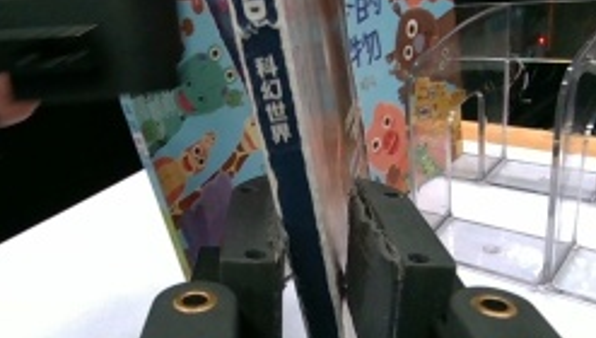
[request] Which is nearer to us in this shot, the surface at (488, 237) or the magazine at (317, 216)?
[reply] the magazine at (317, 216)
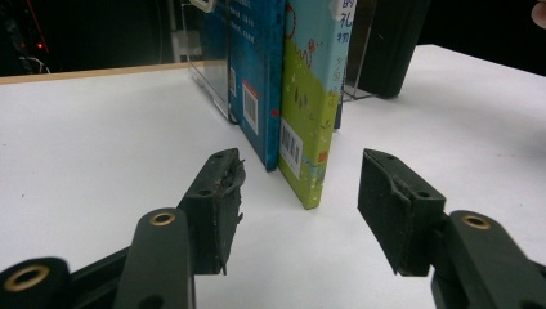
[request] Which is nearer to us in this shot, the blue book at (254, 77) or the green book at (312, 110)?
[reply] the green book
